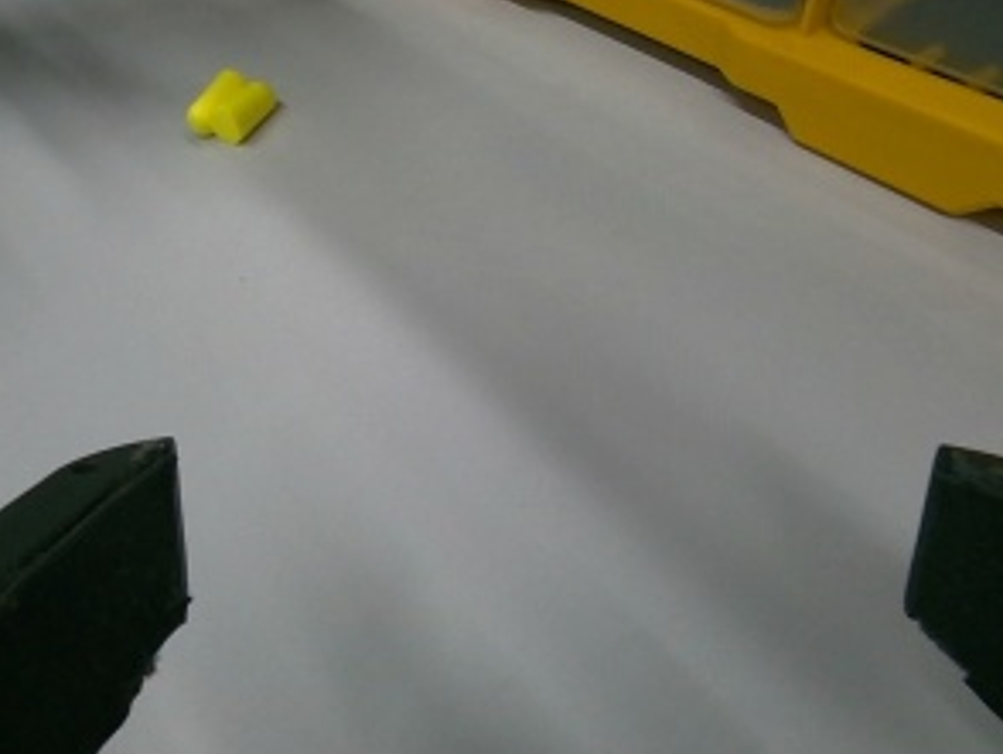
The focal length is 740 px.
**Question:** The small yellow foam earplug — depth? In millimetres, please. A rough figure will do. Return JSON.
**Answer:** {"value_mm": 243}

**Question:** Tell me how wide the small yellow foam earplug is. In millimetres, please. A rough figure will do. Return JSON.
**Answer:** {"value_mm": 23}

